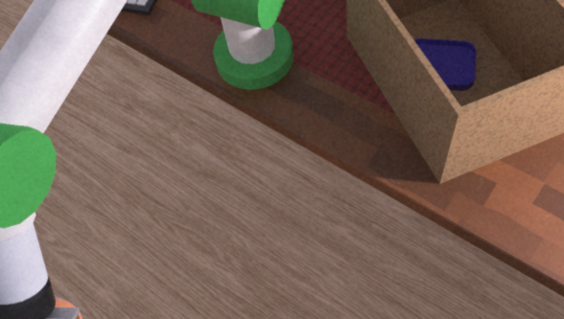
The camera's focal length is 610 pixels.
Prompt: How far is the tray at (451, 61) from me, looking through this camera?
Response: 0.954 metres

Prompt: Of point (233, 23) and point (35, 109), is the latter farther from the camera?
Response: No

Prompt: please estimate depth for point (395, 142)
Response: 0.899 metres

